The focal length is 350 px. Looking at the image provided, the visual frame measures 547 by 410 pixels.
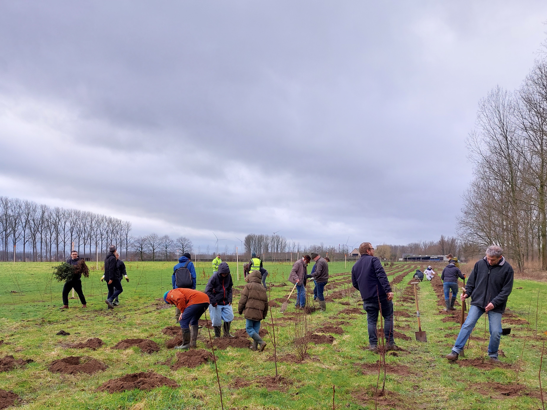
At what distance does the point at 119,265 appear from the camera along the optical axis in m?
12.6

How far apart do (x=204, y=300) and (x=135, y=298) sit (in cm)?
967

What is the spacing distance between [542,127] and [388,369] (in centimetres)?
2673

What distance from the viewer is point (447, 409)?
4.56 metres

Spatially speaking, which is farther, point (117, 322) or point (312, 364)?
point (117, 322)

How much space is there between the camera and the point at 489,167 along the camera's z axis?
3652 centimetres

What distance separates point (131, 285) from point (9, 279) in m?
9.39

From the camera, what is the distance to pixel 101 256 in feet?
255

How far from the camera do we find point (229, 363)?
6.32m

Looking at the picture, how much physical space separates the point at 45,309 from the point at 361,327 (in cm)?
1054

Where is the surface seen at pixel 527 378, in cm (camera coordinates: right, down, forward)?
(403, 276, 560)

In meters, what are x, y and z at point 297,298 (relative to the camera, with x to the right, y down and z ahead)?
(0.87, 3.43, 12.96)

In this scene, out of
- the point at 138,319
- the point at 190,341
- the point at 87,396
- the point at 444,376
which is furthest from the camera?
the point at 138,319

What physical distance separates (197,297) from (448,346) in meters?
5.53

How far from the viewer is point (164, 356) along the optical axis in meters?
6.93

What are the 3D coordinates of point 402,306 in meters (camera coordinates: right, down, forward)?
(5.11, 4.01, 13.98)

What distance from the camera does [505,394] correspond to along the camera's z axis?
4.93 meters

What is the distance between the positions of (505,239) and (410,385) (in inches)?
1507

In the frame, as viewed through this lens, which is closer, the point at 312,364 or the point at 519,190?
the point at 312,364

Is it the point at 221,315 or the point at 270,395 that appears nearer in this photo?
the point at 270,395

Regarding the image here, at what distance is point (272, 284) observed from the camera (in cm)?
2023

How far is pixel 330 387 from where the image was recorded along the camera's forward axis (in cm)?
526

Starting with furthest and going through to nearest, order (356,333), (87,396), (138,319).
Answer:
1. (138,319)
2. (356,333)
3. (87,396)
